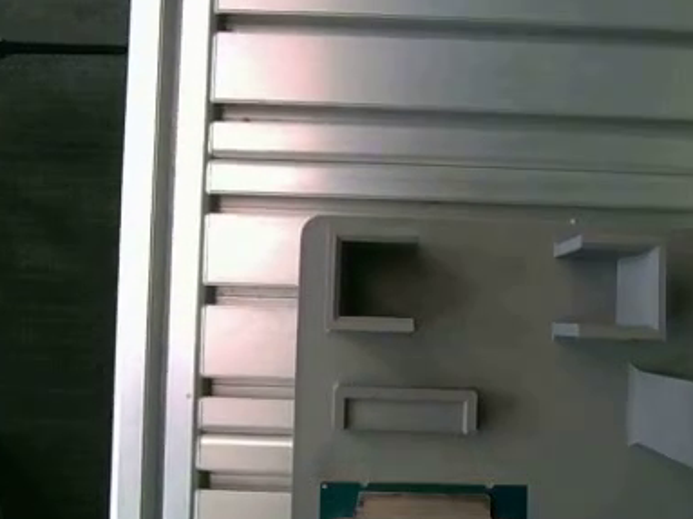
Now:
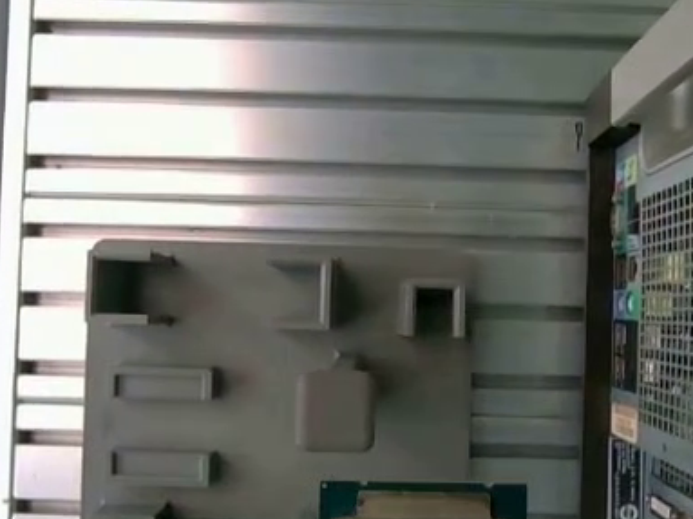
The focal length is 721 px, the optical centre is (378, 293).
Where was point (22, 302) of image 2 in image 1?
[204, 300]
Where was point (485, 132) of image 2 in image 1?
out of view
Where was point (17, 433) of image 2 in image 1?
[197, 473]
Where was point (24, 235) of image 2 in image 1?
[207, 211]
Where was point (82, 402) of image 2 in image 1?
[290, 434]
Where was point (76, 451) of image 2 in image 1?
[283, 499]
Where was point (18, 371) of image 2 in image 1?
[199, 391]
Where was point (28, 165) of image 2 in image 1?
[211, 119]
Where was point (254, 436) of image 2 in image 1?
[523, 481]
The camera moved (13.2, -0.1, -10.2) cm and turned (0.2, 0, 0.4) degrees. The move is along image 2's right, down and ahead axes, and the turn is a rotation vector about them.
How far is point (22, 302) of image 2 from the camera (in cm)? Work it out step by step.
In image 1: (204, 300)
Lens distortion: small
Corrected for the turn = (204, 300) rotated by (-0.2, 0, -0.4) degrees = (204, 304)
Disparity in x = 204 - 22 = 182 px
Pixels from centre = 204 - 378 = -174 px
Depth = (focal length * move right - pixels from centre * move ahead) / disparity = (721 * 13.2 - (-174) * (-10.2)) / 182 = (9517.2 - 1774.8) / 182 = 7742.4 / 182 = 42.5 cm
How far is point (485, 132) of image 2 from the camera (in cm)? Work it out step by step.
In image 1: out of view, so can't triangulate
Estimated depth: about 41.8 cm
